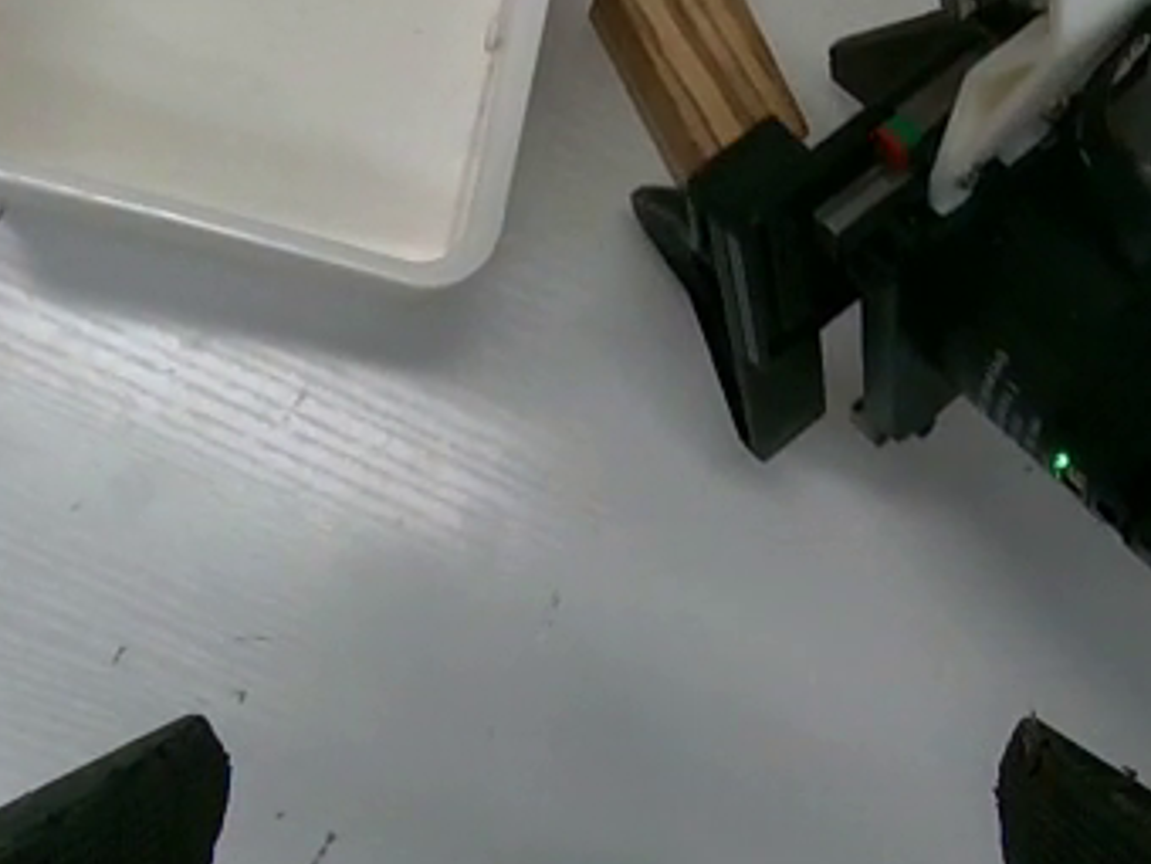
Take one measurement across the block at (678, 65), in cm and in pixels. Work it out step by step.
Real size ≈ 3.6 cm
Edge pixels: (630, 90), (757, 26)
Apparent size = √((757 - 630)² + (90 - 26)²) = 142 px
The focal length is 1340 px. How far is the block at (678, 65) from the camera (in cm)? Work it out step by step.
Depth = focal length · real size / apparent size = 1340 · 3.6 / 142 = 34.0 cm
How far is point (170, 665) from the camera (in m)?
0.341
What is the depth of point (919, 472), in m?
0.377
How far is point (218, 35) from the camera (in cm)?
33.7
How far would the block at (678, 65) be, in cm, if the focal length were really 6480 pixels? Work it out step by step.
Depth = focal length · real size / apparent size = 6480 · 3.6 / 142 = 164.3 cm
